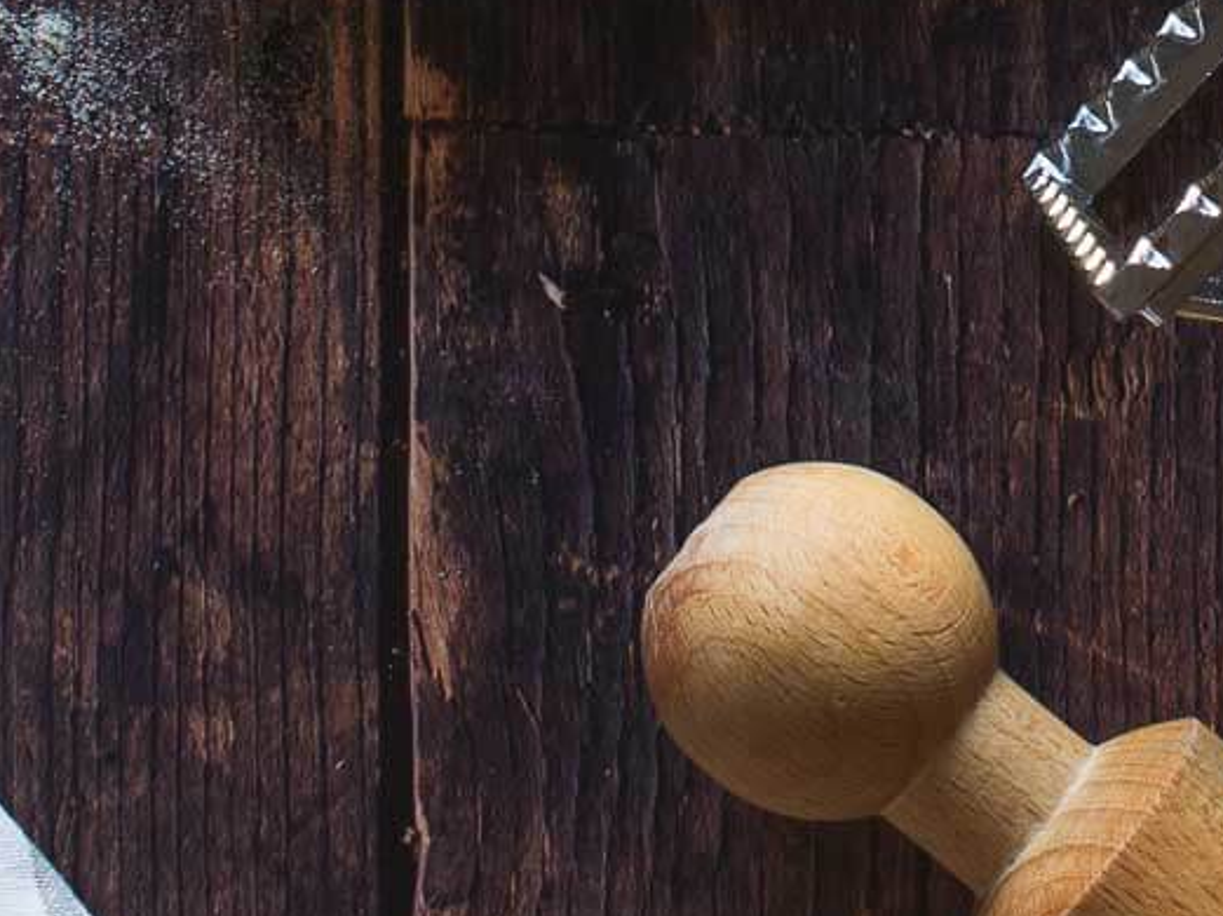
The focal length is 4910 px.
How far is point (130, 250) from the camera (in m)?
0.596
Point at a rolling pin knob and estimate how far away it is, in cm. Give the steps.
Position in the image: (853, 665)
Opposite edges: (698, 531), (1036, 825)
Size in pixels = sqrt((1036 - 698)^2 + (825 - 531)^2) = 448 px
True size ≈ 5.0 cm
Depth = focal length * true size / size in pixels = 4910 * 5.0 / 448 = 54.8 cm
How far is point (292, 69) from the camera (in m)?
0.596
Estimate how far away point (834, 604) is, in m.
0.540
